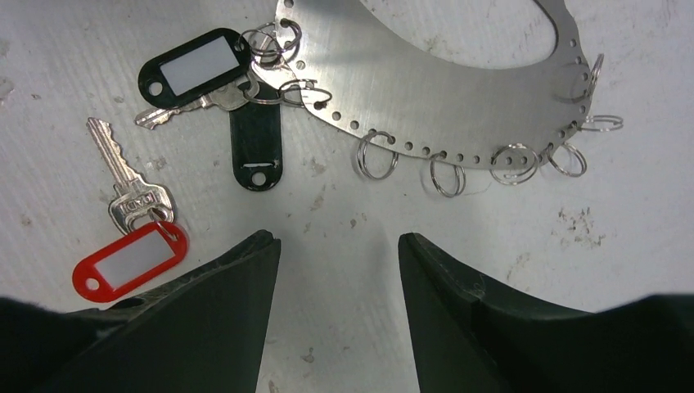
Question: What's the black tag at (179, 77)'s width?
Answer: approx. 1 inch

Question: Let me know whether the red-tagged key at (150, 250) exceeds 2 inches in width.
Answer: no

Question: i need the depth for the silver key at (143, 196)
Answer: approx. 6 inches

